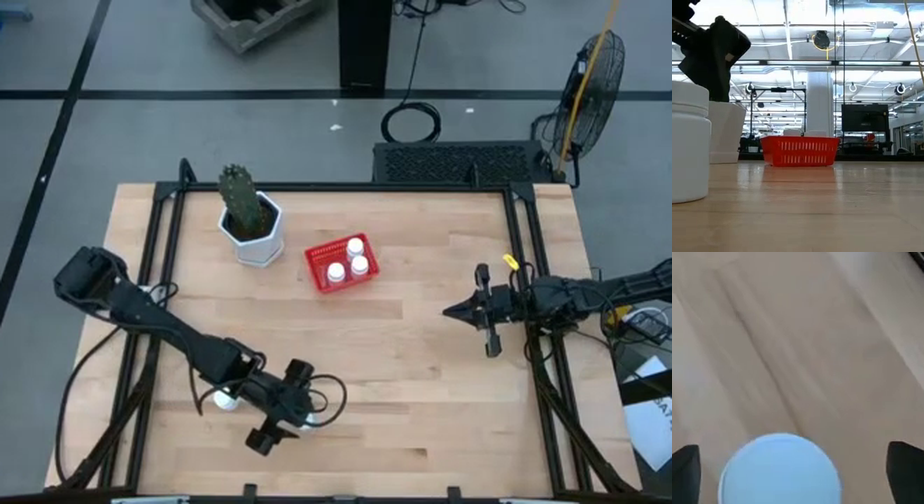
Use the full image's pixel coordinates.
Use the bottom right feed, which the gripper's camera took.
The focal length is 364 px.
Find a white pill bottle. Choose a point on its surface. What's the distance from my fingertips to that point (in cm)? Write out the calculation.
Where the fingertips would meet: at (791, 455), depth ~ 11.0 cm
White pill bottle: at (778, 494), depth ~ 10.3 cm
Forward = object depth - fingertip depth = 10.3 - 11.0 = -0.7 cm
Right of the fingertips ~ -0.4 cm
Down from the fingertips ~ 1.0 cm
Straight-line distance = sqrt(forward**2 + right**2 + down**2) = sqrt((-0.7)**2 + (-0.4)**2 + 1.0**2) = 1.3 cm
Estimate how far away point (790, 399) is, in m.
0.186
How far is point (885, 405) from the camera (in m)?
0.187
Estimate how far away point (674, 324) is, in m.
0.197
